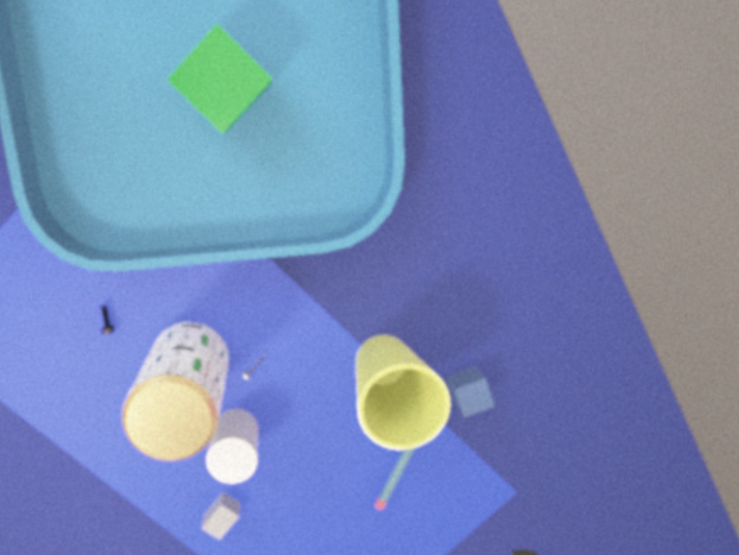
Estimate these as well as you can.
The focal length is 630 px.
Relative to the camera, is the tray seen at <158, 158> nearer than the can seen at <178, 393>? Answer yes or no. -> No.
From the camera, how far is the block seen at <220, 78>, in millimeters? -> 433
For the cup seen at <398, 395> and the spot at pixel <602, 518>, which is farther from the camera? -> spot at pixel <602, 518>
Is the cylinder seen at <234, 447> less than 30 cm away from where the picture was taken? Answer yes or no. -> No.
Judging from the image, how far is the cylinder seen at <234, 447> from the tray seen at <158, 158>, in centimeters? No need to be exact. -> 24
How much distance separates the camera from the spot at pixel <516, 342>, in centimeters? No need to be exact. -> 58
